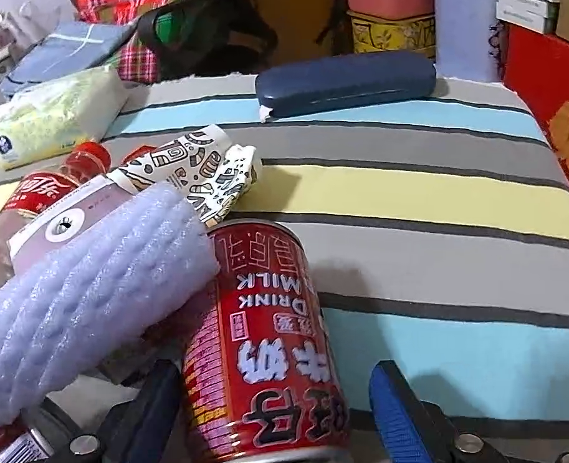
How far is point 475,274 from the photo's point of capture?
162 mm

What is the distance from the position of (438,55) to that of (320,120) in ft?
2.414

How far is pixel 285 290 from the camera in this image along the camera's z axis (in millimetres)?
116

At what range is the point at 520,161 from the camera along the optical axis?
21.7cm

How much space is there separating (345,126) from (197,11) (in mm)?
494

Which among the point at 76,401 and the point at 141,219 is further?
the point at 76,401

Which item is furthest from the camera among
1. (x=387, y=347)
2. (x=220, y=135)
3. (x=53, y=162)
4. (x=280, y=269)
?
(x=53, y=162)

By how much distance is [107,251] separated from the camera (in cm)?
9.3

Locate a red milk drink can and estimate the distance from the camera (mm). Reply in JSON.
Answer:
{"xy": [265, 352], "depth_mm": 98}

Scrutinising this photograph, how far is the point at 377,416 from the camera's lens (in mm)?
101

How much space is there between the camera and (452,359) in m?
0.135

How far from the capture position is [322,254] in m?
0.183

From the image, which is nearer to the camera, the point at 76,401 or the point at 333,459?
the point at 333,459

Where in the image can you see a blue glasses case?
(343,82)

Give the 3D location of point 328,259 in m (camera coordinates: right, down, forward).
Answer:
(0.021, 0.013, 0.180)

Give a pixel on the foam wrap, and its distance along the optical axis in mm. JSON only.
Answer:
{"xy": [62, 314], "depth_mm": 83}

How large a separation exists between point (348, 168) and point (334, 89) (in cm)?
8.3

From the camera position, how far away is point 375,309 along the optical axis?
0.515 feet

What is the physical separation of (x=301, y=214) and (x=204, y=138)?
69 mm

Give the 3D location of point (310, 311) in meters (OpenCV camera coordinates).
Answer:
(0.008, 0.024, 0.116)
